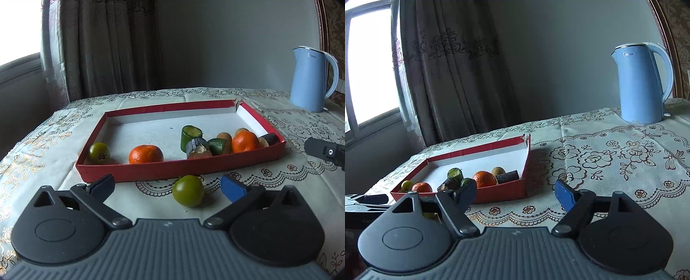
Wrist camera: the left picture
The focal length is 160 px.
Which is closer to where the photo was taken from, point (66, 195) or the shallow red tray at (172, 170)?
point (66, 195)
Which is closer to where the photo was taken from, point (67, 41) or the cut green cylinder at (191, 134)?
the cut green cylinder at (191, 134)
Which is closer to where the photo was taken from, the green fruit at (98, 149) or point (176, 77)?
the green fruit at (98, 149)
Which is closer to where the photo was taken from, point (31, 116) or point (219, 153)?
point (219, 153)
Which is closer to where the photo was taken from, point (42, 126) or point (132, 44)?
point (42, 126)
